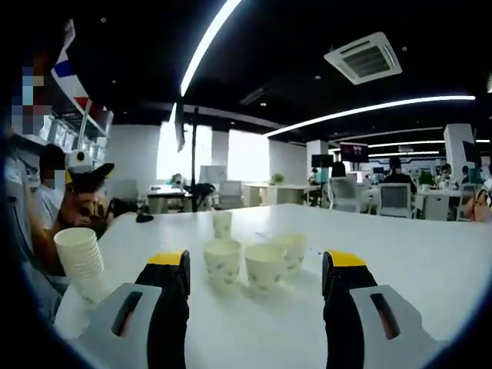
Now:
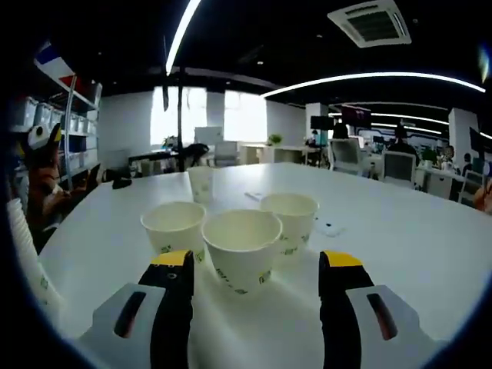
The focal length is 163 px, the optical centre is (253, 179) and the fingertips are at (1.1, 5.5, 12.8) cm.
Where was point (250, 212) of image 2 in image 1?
[266, 245]
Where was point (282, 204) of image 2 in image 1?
[289, 241]
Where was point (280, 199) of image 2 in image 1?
[287, 237]
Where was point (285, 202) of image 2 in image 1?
[292, 238]
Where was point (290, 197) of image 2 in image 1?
[296, 234]
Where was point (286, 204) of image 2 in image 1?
[293, 239]
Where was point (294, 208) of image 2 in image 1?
[298, 241]
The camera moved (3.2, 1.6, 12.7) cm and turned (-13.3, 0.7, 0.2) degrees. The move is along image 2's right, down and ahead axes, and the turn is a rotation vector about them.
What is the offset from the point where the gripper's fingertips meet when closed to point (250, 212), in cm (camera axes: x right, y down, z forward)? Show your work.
Match in image 1: (266, 245)
Lens distortion: too large to triangulate
Depth by eye ≈ 15.8 cm
Right of the camera = (x - centre x) · depth / focal length = (250 - 253) · 15.8 / 163 = -0.3 cm
Down from the camera = (y - centre y) · depth / focal length = (212 - 179) · 15.8 / 163 = 3.2 cm
Offset = (right, down, depth) - fingertips = (-0.3, 3.2, 15.8) - (1.1, 5.5, 12.8) = (-1.4, -2.3, 3.0) cm
Between the fingers? no
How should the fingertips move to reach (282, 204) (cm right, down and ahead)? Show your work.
Match in image 1: (289, 241)
Lens distortion: small
With the camera's turn undone = (289, 241) rotated by (13.3, -0.7, -0.2) degrees = (285, 200)
Parallax in y = 200 - 204 = -4 px, too small to triangulate
Depth by eye ≈ 20.2 cm
Right of the camera = (x - centre x) · depth / focal length = (282 - 253) · 20.2 / 163 = 3.6 cm
Down from the camera = (y - centre y) · depth / focal length = (204 - 179) · 20.2 / 163 = 3.1 cm
Offset = (right, down, depth) - fingertips = (3.6, 3.1, 20.2) - (1.1, 5.5, 12.8) = (2.5, -2.4, 7.4) cm
Between the fingers? no
